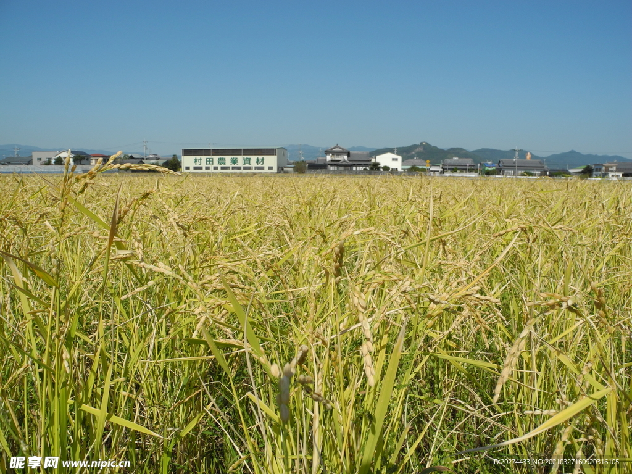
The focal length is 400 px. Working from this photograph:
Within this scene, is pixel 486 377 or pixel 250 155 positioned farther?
pixel 250 155

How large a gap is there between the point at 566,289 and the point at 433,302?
0.48m

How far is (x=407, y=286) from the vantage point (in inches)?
26.7

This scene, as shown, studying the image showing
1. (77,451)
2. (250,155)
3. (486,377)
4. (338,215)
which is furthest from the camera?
(250,155)

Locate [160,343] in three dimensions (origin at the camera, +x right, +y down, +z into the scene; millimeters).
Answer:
(-464, 317, 1205)

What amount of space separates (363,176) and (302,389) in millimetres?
5408

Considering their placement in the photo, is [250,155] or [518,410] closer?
[518,410]

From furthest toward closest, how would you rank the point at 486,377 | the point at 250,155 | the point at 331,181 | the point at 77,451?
the point at 250,155 > the point at 331,181 > the point at 486,377 > the point at 77,451

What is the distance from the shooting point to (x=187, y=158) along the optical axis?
194 ft

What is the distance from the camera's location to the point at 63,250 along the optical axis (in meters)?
1.18

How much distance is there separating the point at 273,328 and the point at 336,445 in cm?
46

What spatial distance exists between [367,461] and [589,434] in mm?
449

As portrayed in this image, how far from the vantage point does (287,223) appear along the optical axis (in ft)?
4.68

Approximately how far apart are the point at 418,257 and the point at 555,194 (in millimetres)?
3073

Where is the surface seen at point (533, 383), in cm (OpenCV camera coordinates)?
(57, 39, 107)

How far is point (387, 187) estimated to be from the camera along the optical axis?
418 centimetres

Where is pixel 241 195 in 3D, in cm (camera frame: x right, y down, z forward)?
(-58, -32, 312)

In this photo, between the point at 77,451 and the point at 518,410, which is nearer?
the point at 77,451

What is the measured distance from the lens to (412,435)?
3.34 ft

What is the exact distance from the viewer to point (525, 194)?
2.39 meters

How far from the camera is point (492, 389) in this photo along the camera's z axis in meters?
1.26

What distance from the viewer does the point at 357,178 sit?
6.79m

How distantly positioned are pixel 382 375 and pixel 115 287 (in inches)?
44.3
